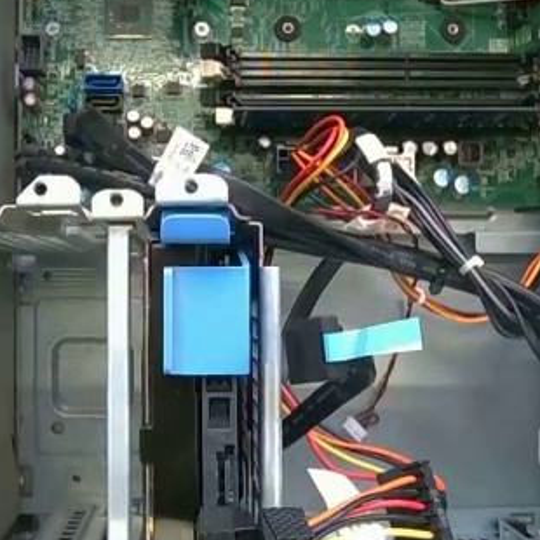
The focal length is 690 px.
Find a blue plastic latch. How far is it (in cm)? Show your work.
Position in the image: (209, 326)
Edge pixels: (207, 267), (207, 375)
Size in the image = 375 - 267 = 108 px
Actual size ~ 2.6 cm
Depth = focal length * actual size / size in the image = 690 * 2.6 / 108 = 16.6 cm
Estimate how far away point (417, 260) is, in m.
0.26
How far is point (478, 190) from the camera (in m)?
0.31
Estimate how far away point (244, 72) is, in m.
0.30
